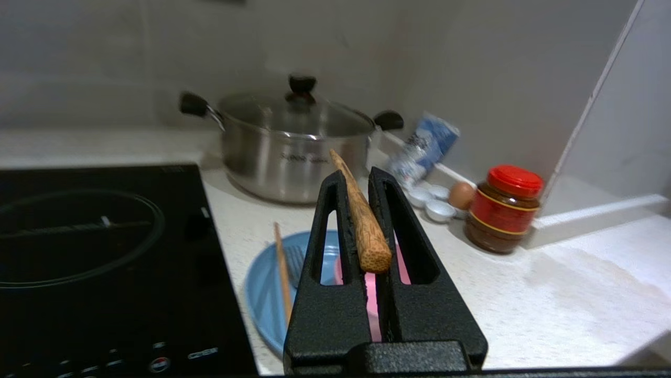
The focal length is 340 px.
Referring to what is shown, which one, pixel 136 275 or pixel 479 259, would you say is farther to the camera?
pixel 479 259

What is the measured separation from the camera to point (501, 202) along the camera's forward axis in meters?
0.459

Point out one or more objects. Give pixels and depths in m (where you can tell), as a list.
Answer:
- blue plate (267, 294)
- fork (298, 262)
- pot (293, 151): 0.470 m
- pink bowl (403, 274)

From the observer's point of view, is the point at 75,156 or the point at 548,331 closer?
the point at 548,331

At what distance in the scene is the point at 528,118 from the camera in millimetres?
528

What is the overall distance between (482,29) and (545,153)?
246 mm

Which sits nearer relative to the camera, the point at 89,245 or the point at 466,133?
the point at 89,245

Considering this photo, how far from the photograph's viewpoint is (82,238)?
37.7 centimetres

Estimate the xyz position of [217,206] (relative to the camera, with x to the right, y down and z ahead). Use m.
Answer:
(-0.165, 0.018, 0.490)

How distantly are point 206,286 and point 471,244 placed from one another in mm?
371

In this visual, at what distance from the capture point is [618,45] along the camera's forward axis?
0.420 metres

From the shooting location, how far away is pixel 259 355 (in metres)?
0.286

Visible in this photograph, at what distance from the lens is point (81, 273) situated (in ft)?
1.085

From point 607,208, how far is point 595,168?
0.118 m

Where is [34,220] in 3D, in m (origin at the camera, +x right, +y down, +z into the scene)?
(-0.343, 0.031, 0.391)

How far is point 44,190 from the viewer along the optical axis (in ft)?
1.477

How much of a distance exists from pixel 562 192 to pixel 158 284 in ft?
1.871

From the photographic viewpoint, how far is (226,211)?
48.0 centimetres
